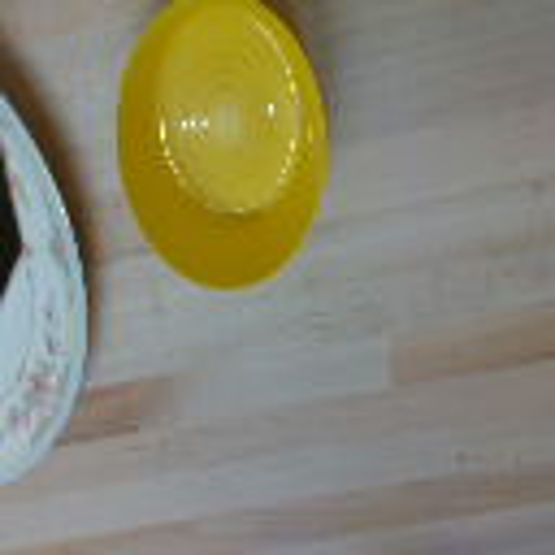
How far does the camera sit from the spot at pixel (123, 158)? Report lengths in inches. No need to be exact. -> 12
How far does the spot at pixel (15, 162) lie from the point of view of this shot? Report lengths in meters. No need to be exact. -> 0.33
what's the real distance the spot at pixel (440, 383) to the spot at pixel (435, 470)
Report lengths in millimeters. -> 63
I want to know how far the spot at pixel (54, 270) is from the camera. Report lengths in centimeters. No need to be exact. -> 36
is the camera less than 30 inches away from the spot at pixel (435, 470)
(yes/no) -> Yes
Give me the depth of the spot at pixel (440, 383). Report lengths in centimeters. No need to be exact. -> 40
